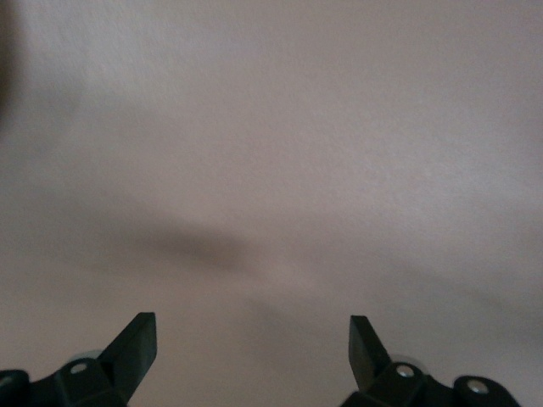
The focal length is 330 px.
front-most of the spot at pixel (379, 346), the spot at pixel (76, 24): the spot at pixel (379, 346)
viewer distance to the spot at pixel (527, 124): 23.4 cm
the spot at pixel (346, 42) observed depth: 21.1 cm
range to the spot at pixel (103, 237): 21.8 cm
straight-line distance the spot at pixel (70, 233) to the spot at pixel (76, 24): 12.9 cm
the spot at pixel (83, 164) camera depth: 20.8 cm
range to the spot at pixel (70, 233): 21.6 cm
